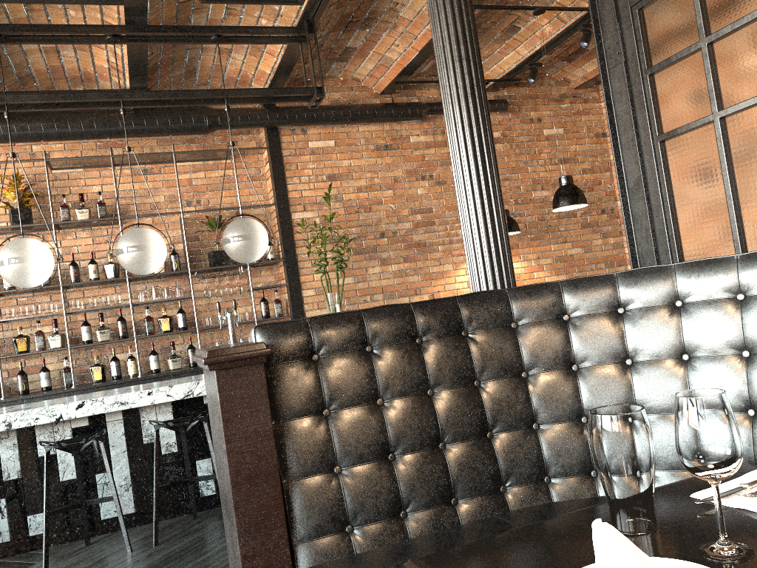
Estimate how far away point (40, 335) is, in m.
5.938
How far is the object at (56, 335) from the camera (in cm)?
601.3
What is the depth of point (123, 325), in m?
6.178
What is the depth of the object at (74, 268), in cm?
612.4
